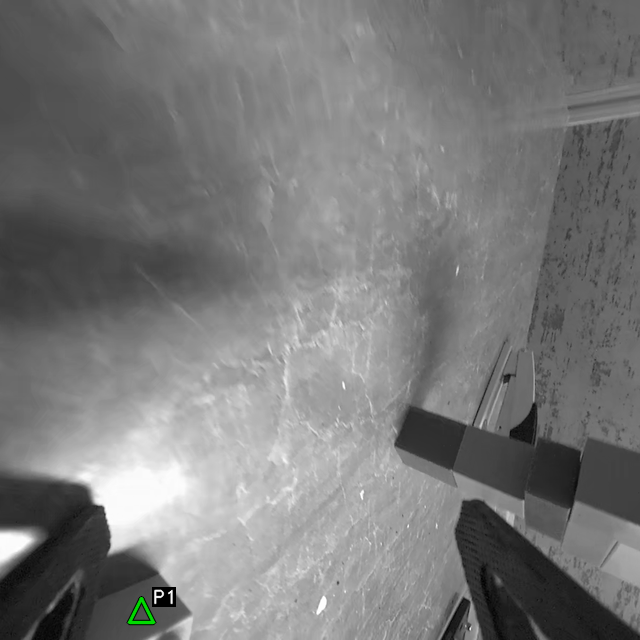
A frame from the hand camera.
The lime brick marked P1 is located 4.9 centimeters from the end effector's fingertips.
